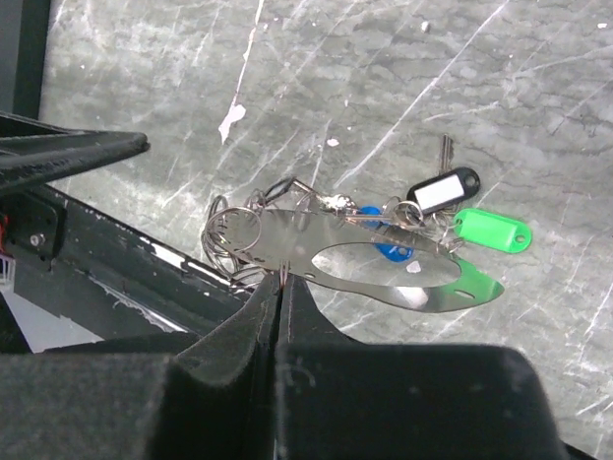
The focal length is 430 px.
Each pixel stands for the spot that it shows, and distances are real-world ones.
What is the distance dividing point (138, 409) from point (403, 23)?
0.30 m

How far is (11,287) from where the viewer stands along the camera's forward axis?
0.44 metres

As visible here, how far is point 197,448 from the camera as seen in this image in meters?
0.04

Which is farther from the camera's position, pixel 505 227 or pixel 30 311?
pixel 30 311

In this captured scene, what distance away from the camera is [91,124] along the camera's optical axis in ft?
1.23

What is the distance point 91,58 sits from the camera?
36.0 cm

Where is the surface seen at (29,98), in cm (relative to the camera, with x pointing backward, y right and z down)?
(-37.8, -25.0, -11.8)

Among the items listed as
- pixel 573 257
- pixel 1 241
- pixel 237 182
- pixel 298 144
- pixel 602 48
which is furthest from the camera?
pixel 1 241

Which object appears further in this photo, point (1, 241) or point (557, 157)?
point (1, 241)

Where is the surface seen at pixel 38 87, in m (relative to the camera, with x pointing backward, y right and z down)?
(-0.381, -0.243, -0.129)

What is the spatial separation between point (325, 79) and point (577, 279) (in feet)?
0.70

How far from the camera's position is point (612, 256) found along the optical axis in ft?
0.87

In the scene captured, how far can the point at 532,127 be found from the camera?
0.868 feet

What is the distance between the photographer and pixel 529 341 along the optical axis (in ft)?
0.95

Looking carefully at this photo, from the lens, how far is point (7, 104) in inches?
14.55

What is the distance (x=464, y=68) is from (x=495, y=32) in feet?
0.09

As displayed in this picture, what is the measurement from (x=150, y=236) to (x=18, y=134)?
23.9cm

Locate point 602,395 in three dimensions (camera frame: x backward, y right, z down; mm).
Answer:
(-282, 196, 110)

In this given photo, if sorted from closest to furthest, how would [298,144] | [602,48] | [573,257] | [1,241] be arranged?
[602,48], [573,257], [298,144], [1,241]

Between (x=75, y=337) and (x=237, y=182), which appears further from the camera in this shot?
(x=75, y=337)

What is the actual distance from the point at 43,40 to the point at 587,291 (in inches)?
18.47

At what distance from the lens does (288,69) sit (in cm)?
30.7
